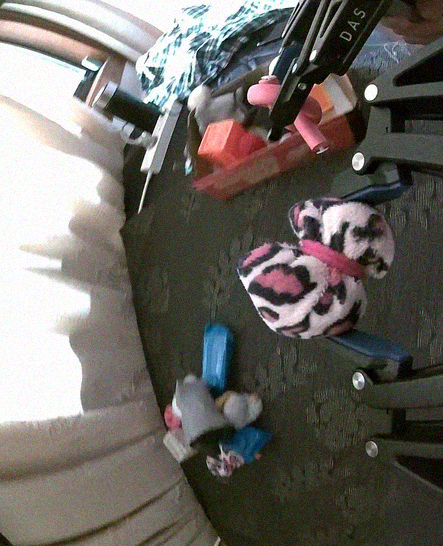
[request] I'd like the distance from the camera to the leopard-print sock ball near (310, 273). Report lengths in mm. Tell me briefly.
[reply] Roughly 81 mm.
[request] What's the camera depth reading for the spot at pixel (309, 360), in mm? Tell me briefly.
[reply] 252 mm.
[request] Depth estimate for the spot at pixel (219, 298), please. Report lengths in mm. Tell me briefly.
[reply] Approximately 342 mm.
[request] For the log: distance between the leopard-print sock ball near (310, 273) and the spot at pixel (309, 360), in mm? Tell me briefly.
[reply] They're about 210 mm apart.
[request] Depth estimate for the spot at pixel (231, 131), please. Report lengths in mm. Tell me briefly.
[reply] Close to 290 mm.
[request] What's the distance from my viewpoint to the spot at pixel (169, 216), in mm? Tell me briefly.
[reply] 428 mm from the camera.
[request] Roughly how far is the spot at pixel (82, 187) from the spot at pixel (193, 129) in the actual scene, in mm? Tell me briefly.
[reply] About 249 mm apart.
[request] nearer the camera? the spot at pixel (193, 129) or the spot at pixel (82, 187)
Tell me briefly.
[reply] That would be the spot at pixel (193, 129).
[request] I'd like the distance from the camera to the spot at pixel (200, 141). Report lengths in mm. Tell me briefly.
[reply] The spot at pixel (200, 141) sits about 351 mm away.
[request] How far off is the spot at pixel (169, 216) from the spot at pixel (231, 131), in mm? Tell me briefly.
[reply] They're about 196 mm apart.
